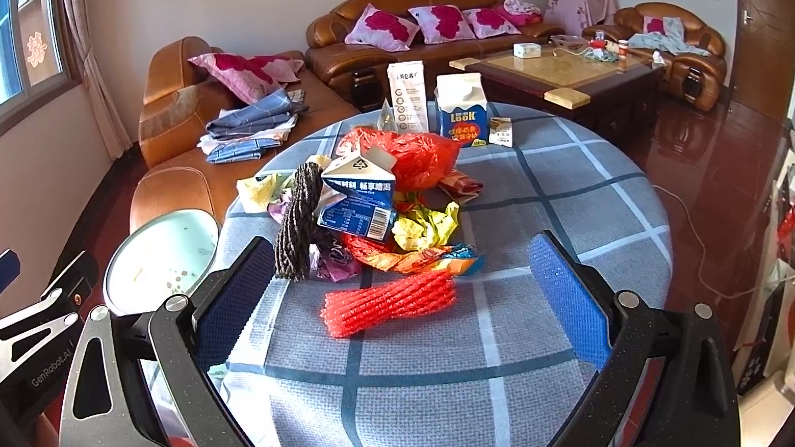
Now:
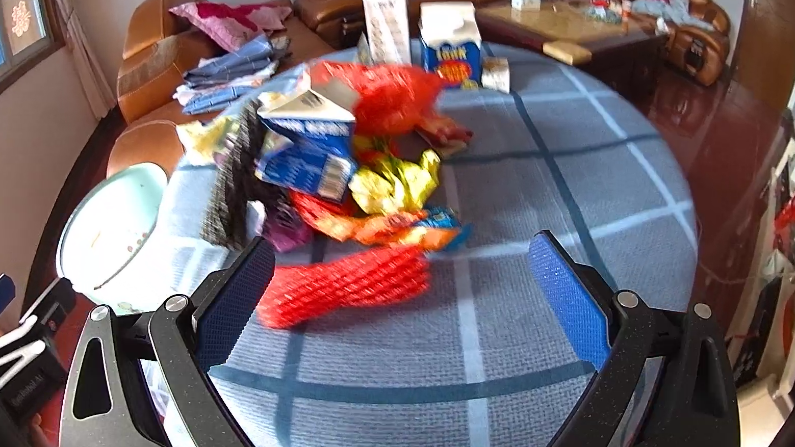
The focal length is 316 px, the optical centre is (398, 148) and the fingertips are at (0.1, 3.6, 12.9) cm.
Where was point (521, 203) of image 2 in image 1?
[523, 237]
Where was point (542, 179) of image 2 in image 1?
[540, 218]
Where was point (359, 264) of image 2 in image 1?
[404, 285]
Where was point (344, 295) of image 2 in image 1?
[394, 309]
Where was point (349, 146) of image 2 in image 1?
[391, 199]
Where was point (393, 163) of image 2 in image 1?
[424, 212]
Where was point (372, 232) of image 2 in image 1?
[410, 263]
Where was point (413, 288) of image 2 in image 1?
[445, 301]
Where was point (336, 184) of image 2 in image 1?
[381, 229]
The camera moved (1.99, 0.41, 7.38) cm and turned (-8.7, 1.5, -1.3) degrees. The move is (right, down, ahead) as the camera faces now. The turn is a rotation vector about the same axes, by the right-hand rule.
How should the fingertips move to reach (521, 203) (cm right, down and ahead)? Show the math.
In image 1: (523, 237)
Lens distortion: too large to triangulate
Estimated depth ≈ 24.7 cm
Right of the camera ≈ 10.3 cm
Down from the camera ≈ 4.6 cm
From the fingertips = (right, down, depth) - fingertips = (10.3, 4.6, 24.7) - (0.1, 3.6, 12.9) = (10.2, 1.0, 11.8) cm
Between the fingers? no
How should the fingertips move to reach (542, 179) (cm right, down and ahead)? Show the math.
In image 1: (540, 218)
Lens distortion: too large to triangulate
Estimated depth ≈ 26.6 cm
Right of the camera ≈ 13.2 cm
Down from the camera ≈ 2.9 cm
From the fingertips = (right, down, depth) - fingertips = (13.2, 2.9, 26.6) - (0.1, 3.6, 12.9) = (13.1, -0.7, 13.7) cm
Between the fingers? no
